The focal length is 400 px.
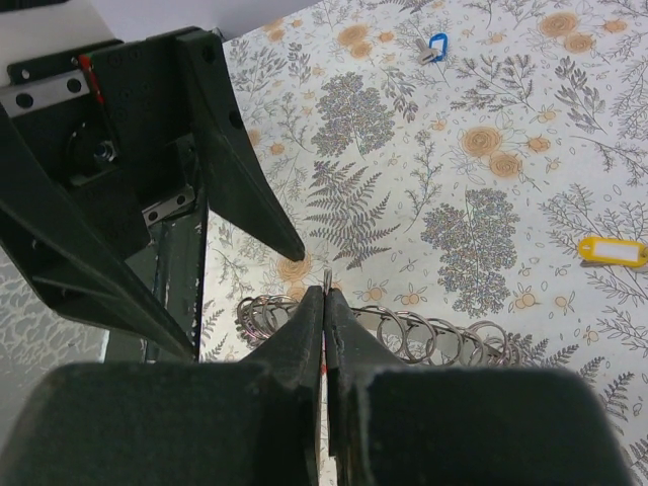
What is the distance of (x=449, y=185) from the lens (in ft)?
1.335

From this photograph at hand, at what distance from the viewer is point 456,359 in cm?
33.0

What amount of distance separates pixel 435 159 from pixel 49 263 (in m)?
0.363

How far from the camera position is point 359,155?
0.465 metres

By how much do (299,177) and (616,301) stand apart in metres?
0.338

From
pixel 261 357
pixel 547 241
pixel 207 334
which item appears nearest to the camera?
pixel 261 357

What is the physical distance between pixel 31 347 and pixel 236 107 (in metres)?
0.492

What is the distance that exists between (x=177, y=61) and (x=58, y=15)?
48 millimetres

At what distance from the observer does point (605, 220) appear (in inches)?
13.33

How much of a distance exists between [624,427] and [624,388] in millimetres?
27

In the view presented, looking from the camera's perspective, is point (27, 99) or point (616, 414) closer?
point (27, 99)

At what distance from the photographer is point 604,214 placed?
34.1cm

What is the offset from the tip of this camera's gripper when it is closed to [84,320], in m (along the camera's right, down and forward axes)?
(-0.114, 0.016, 0.035)

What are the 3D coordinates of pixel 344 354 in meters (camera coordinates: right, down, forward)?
(0.004, 0.023, 0.083)

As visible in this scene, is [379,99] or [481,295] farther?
[379,99]

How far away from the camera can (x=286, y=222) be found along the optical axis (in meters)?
0.210

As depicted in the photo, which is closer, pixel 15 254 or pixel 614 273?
pixel 15 254

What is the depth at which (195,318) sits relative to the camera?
43.9 cm

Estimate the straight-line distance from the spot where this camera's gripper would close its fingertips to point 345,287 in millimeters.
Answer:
247

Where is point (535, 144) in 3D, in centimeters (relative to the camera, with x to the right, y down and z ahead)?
(20.8, -10.4, 39.5)

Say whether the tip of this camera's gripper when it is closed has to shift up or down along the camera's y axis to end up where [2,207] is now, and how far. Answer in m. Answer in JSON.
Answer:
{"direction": "up", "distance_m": 0.033}

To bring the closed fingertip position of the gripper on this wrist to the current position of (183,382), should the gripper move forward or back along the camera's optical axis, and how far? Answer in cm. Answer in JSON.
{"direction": "back", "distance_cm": 11.6}

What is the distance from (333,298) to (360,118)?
0.405 m

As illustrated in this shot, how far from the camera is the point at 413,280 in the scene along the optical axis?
0.374 m

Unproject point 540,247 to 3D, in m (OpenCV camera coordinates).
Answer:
(0.188, 0.000, 0.348)

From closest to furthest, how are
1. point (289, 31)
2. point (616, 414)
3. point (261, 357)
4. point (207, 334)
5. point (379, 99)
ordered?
point (261, 357), point (616, 414), point (207, 334), point (379, 99), point (289, 31)

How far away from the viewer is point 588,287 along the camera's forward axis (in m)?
0.320
